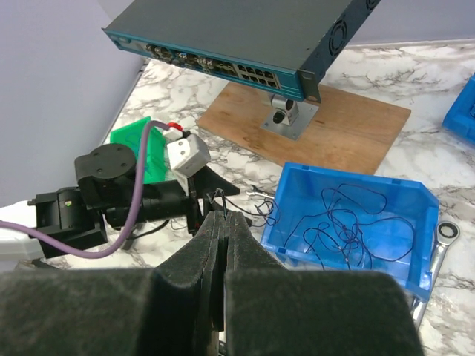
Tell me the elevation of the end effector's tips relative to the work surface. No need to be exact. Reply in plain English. The fingertips are 41 centimeters off the work surface.
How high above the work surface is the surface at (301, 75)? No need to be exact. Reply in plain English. Relative to the work surface, the height of the surface at (301, 75) is 32 centimeters.
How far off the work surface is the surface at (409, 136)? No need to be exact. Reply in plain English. Measured up from the work surface, the surface at (409, 136) is at 0 centimeters.
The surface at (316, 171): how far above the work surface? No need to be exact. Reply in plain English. Measured up from the work surface, the surface at (316, 171) is at 12 centimeters.
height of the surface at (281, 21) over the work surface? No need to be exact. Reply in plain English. The surface at (281, 21) is 33 centimeters above the work surface.
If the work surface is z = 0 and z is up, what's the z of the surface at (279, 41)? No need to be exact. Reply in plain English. Measured up from the work surface, the surface at (279, 41) is at 33 centimeters.
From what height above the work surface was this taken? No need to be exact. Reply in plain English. The camera is 54 centimeters above the work surface.
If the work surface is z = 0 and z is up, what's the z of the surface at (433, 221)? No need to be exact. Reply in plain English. Measured up from the work surface, the surface at (433, 221) is at 6 centimeters.
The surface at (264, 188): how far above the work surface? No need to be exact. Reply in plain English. Relative to the work surface, the height of the surface at (264, 188) is 0 centimeters.
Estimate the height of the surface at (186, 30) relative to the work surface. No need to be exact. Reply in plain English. Measured up from the work surface, the surface at (186, 30) is at 31 centimeters.
